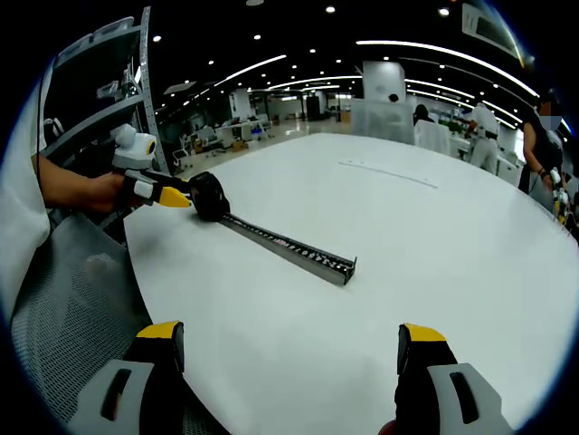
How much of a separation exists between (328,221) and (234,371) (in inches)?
9.23

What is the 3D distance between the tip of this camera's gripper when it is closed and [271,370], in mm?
60

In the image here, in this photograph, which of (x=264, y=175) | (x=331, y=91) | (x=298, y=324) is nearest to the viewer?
(x=298, y=324)

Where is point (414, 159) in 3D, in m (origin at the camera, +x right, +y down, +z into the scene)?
(0.414, -0.234, 0.521)

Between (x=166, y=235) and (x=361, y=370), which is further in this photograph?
(x=166, y=235)

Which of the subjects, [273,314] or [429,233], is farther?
[429,233]

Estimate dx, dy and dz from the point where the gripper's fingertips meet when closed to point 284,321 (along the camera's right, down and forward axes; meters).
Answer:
(-0.011, 0.025, 0.042)

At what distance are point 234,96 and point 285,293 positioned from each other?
6.517 metres

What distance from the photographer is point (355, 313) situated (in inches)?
6.53

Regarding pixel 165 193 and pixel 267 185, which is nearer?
pixel 165 193

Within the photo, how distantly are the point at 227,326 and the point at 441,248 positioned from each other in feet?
0.949

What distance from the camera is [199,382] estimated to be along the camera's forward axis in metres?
0.115

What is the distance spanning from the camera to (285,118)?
529.3cm

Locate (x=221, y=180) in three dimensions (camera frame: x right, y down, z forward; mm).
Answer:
(-199, -136, 502)

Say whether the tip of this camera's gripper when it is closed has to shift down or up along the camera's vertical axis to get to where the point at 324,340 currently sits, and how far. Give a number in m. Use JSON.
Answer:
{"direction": "down", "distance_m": 0.036}

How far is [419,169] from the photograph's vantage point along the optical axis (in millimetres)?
452

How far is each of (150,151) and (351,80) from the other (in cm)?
632.5

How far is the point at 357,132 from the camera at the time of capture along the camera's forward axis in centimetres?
112.8

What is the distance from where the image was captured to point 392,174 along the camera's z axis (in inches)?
16.56

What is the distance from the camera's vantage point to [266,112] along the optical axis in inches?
197.83

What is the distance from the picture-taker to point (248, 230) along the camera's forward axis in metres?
0.283

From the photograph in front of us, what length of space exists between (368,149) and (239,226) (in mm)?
573

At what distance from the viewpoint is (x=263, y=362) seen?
13.6 centimetres

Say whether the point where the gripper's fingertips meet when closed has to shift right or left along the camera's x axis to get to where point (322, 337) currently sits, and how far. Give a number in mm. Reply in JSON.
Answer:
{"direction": "right", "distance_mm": 23}

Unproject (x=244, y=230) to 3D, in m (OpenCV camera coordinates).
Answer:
(-0.072, 0.002, 0.288)

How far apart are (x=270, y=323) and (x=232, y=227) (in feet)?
0.593

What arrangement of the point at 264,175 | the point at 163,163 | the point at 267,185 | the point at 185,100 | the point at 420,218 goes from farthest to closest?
the point at 185,100
the point at 163,163
the point at 264,175
the point at 267,185
the point at 420,218
